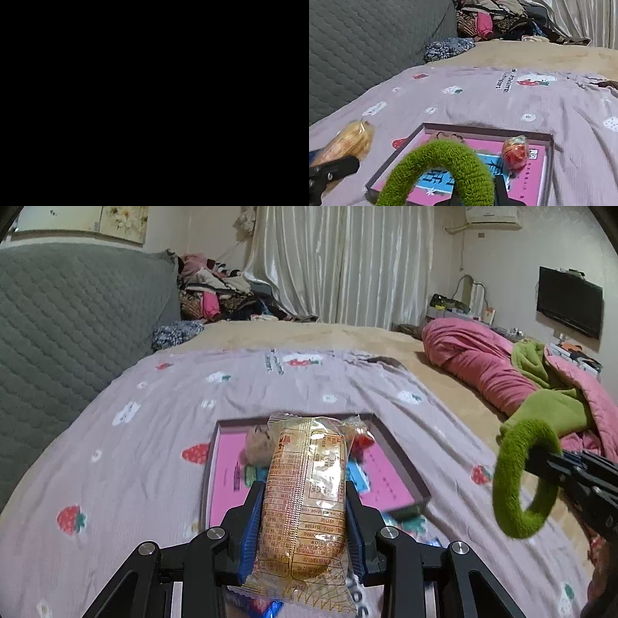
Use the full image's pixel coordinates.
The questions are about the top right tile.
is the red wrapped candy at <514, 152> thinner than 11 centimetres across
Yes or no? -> Yes.
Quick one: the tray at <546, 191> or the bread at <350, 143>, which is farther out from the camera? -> The tray.
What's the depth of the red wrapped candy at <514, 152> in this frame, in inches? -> About 15.2 inches.
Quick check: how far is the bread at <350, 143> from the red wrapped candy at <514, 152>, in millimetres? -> About 268 millimetres.
